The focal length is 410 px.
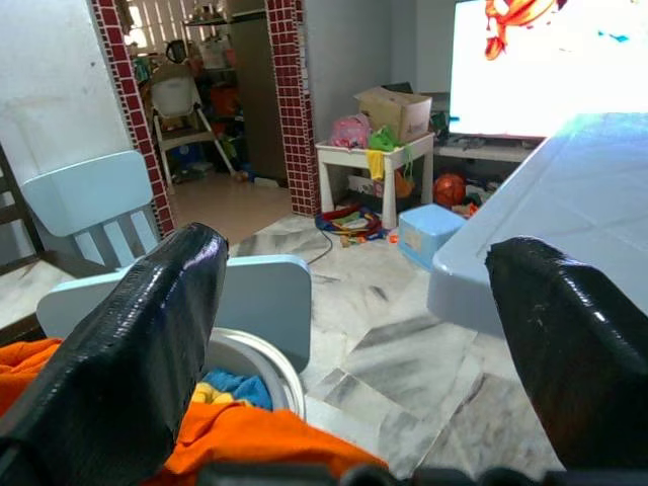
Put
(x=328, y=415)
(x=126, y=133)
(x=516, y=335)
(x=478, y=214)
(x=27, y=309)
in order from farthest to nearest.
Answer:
1. (x=126, y=133)
2. (x=328, y=415)
3. (x=27, y=309)
4. (x=478, y=214)
5. (x=516, y=335)

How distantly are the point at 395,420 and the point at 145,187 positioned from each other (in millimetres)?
1082

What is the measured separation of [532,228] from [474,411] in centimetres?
90.8

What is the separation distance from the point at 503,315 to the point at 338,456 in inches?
10.57

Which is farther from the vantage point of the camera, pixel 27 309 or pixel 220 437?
pixel 27 309

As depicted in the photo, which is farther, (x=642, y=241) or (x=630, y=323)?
(x=642, y=241)

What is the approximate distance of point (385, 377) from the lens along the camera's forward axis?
122.5 centimetres

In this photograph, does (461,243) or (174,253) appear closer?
(174,253)

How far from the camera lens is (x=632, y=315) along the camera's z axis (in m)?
0.07

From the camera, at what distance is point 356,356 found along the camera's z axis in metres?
1.31

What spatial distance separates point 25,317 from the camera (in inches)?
35.19

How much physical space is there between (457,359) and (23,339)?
111.8 centimetres

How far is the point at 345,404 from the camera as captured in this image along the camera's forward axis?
3.765 feet

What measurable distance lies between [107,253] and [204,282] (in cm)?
143.9

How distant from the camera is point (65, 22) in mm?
1194

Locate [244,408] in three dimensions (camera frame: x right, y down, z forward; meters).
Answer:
(-0.066, 0.145, 0.354)

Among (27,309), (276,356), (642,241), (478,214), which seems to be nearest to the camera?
(642,241)

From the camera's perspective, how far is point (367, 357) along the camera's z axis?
1.30 m

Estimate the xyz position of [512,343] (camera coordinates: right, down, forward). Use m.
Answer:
(0.044, 0.024, 0.093)

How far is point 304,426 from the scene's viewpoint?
1.136 ft

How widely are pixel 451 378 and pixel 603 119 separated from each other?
0.79 meters

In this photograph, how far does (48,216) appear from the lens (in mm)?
1212

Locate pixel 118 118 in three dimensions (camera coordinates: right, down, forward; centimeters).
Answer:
(-67.0, -39.9, 135.8)
